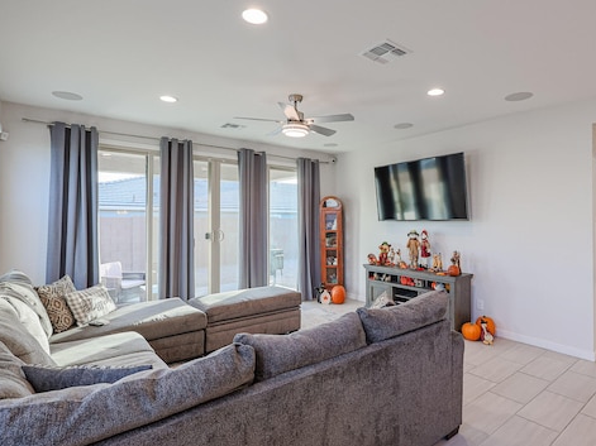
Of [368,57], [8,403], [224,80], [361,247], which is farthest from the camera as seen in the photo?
[361,247]

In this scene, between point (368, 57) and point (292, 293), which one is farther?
point (292, 293)

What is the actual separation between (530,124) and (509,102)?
0.48 m

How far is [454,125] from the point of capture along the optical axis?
443 centimetres

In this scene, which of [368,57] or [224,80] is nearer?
[368,57]

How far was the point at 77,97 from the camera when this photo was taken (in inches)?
149

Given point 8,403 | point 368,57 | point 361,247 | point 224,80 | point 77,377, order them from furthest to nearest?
point 361,247, point 224,80, point 368,57, point 77,377, point 8,403

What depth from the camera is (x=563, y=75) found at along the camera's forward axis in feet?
9.06

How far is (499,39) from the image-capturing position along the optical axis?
2261mm

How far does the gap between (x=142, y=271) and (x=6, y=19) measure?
313 cm

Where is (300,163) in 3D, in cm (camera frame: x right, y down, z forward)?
(7, -98, 606)

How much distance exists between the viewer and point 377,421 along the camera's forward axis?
1.83 metres

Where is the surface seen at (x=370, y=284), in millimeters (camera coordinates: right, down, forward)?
(1069, 903, 5296)

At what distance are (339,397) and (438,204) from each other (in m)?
3.46

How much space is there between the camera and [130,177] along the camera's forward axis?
4.85 metres

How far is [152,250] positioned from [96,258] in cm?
70

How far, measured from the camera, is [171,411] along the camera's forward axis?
1275mm

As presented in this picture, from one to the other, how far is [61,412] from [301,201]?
16.8 feet

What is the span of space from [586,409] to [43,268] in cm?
515

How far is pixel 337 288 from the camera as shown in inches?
233

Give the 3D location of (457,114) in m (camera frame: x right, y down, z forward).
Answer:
(1.80, -1.22, 3.97)

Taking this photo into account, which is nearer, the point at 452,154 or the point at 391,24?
the point at 391,24

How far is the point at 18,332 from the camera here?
206 centimetres
